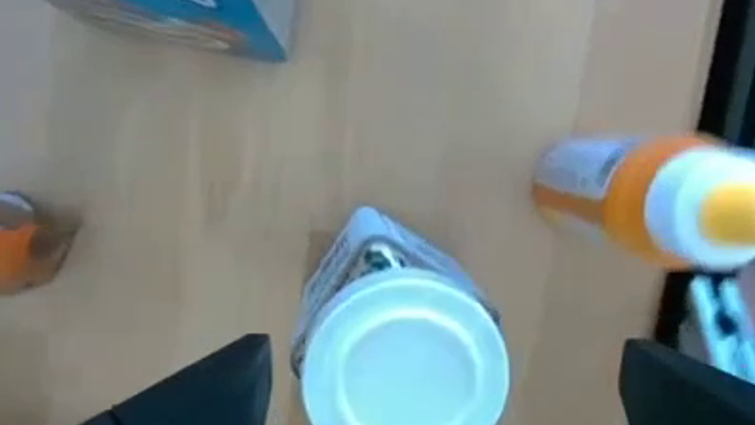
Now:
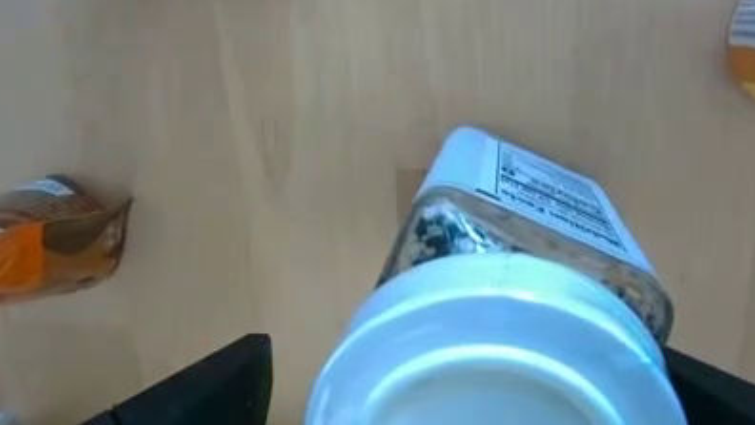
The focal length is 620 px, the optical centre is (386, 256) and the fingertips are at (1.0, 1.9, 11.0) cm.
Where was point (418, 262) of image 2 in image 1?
[367, 273]
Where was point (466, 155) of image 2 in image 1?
[379, 221]
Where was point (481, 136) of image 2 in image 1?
[380, 214]
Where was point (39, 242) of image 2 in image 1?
[26, 243]
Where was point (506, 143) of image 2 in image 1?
[395, 222]
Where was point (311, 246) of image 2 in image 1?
[232, 278]
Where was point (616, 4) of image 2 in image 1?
[470, 145]
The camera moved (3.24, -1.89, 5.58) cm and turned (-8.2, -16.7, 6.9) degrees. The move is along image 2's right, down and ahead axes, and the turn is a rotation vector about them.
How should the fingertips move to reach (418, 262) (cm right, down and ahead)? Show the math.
In image 1: (367, 273)
Lens distortion: small
Without the rotation = (367, 273) rotated by (8.2, 16.7, -6.9) degrees = (549, 174)
Disparity in x = 549 - 418 = 131 px
Pixels from centre = 549 - 386 = 163 px
Depth = (focal length * move right - pixels from centre * move ahead) / disparity = (620 * 3.24 - 163 * 5.58) / 131 = (2008.8 - 909.54) / 131 = 1099.26 / 131 = 8.4 cm
Right of the camera = (x - centre x) * depth / focal length = (418 - 386) * 8.4 / 620 = 0.4 cm
Down from the camera = (y - centre y) * depth / focal length = (262 - 256) * 8.4 / 620 = 0.1 cm
From the fingertips = (right, down, depth) - fingertips = (0.4, 0.1, 8.4) - (1.0, 1.9, 11.0) = (-0.6, -1.8, -2.6) cm
Between the fingers? no
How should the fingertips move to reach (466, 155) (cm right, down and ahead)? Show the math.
In image 1: (379, 221)
Lens distortion: small
Without the rotation = (379, 221) rotated by (8.2, 16.7, -6.9) degrees = (556, 117)
Disparity in x = 556 - 466 = 90 px
Pixels from centre = 556 - 386 = 170 px
Depth = (focal length * move right - pixels from centre * move ahead) / disparity = (620 * 3.24 - 170 * 5.58) / 90 = (2008.8 - 948.6) / 90 = 1060.2 / 90 = 11.8 cm
Right of the camera = (x - centre x) * depth / focal length = (466 - 386) * 11.8 / 620 = 1.5 cm
Down from the camera = (y - centre y) * depth / focal length = (155 - 256) * 11.8 / 620 = -1.9 cm
From the fingertips = (right, down, depth) - fingertips = (1.5, -1.9, 11.8) - (1.0, 1.9, 11.0) = (0.5, -3.8, 0.8) cm
Between the fingers? no
